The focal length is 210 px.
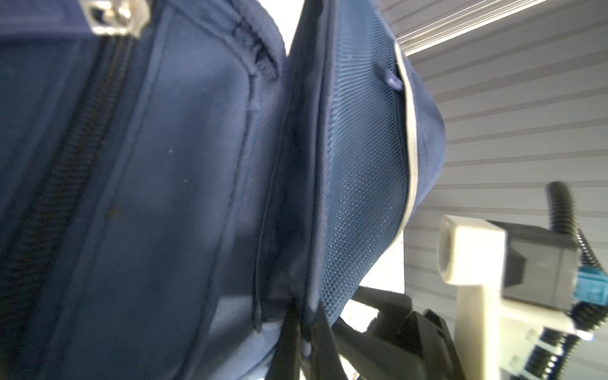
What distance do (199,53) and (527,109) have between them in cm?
68.9

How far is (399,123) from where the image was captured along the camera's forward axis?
0.457 feet

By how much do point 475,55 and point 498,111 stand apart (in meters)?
0.15

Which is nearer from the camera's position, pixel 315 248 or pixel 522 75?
pixel 315 248

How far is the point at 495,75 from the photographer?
20.25 inches

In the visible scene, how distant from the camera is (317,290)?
0.08 metres

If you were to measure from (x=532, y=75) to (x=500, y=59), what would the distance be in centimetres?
7.5

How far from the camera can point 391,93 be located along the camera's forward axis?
137 mm

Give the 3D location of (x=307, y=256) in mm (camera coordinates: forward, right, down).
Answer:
(89, 1, 26)

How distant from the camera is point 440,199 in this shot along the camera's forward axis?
59.1 cm

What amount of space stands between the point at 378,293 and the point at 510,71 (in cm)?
63.6

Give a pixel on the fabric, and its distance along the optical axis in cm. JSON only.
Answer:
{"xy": [304, 317], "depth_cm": 8.1}

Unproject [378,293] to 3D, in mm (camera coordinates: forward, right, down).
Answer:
(160, 56, 73)

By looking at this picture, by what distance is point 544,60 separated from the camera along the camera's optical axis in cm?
46.2

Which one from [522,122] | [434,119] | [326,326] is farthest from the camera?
[522,122]

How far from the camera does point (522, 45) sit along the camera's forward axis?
48.4 centimetres

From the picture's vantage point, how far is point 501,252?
99 mm

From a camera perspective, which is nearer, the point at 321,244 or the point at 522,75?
the point at 321,244
